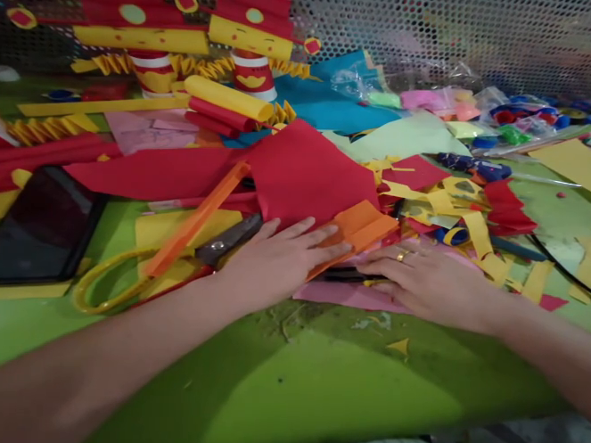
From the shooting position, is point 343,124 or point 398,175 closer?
point 398,175

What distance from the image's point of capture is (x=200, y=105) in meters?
0.39

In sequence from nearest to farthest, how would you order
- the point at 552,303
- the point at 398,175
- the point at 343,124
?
the point at 552,303
the point at 398,175
the point at 343,124

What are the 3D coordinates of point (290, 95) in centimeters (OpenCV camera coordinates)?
(-0.5, -27.8, 46.1)

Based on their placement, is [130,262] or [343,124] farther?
[343,124]

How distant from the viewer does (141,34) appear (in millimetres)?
364

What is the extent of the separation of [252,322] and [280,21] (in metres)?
0.49

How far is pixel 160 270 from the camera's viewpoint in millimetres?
267

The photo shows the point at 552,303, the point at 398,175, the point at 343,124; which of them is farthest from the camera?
the point at 343,124

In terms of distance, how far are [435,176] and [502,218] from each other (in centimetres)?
11.1

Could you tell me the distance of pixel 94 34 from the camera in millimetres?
362

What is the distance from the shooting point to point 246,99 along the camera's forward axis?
368mm

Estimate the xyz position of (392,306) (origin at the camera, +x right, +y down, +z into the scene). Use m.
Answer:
(0.093, 0.106, 0.258)

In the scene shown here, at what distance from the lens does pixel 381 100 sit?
1.389 feet

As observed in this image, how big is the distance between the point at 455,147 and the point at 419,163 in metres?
0.08

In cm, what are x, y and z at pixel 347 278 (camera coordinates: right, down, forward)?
(5.3, 7.4, 27.4)

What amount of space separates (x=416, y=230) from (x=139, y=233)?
296 mm

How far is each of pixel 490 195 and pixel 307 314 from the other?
30.6 centimetres

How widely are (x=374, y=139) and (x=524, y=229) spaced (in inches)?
9.24

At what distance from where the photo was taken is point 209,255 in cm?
28.1

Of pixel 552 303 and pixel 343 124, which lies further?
pixel 343 124

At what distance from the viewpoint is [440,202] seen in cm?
32.9

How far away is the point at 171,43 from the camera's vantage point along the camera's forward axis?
372 millimetres
